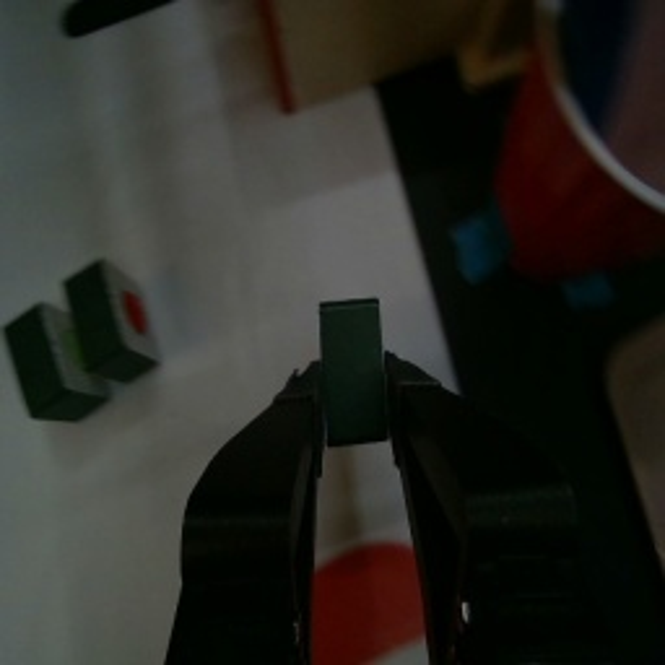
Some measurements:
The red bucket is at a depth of 15.3 centimeters.
